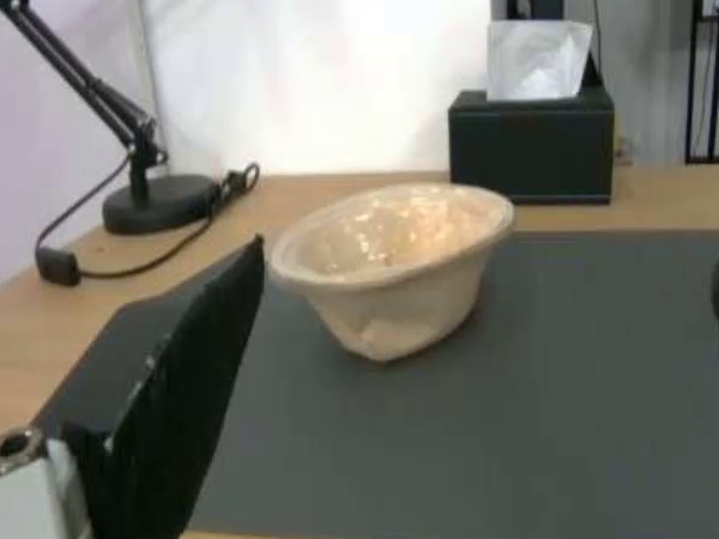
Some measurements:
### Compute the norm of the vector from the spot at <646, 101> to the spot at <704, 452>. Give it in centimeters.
277.5cm

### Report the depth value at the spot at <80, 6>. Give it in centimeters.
95.4cm

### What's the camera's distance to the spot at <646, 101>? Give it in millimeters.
2729mm

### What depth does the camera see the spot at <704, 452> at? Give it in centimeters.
33.6cm

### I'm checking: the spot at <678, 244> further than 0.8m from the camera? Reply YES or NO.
NO

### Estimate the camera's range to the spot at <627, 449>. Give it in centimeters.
34.8cm

